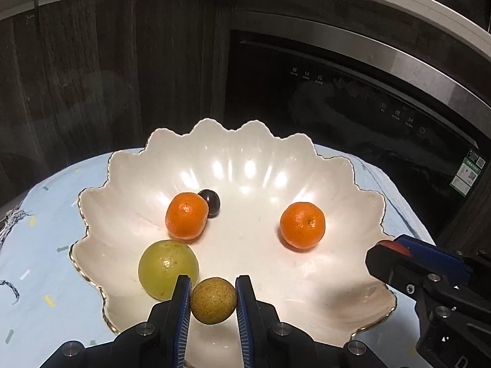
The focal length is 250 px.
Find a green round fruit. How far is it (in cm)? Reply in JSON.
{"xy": [163, 265], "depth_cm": 17.4}
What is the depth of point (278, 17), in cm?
35.2
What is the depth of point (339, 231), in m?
0.240
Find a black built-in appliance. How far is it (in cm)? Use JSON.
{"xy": [377, 106], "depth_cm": 33.7}
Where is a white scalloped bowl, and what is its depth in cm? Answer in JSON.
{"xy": [337, 196], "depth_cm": 25.2}
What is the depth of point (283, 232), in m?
0.234
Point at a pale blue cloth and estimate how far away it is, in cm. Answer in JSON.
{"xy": [26, 268], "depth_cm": 20.6}
